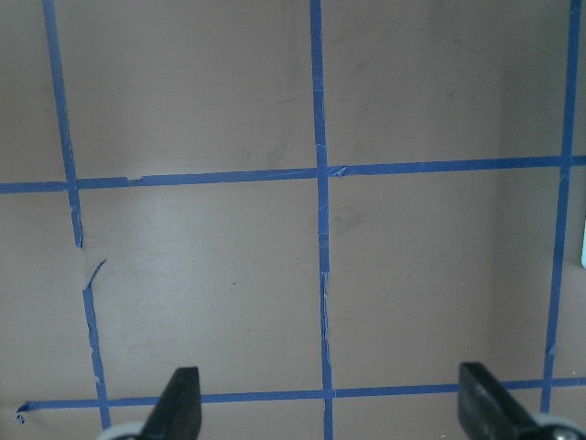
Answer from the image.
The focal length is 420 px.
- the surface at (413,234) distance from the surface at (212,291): 8.4 in
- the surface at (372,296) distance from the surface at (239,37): 11.3 in
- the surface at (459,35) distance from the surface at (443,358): 12.9 in
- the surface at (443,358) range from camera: 18.0 in
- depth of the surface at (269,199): 16.6 in
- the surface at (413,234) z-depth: 16.9 in
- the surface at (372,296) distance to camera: 17.4 in
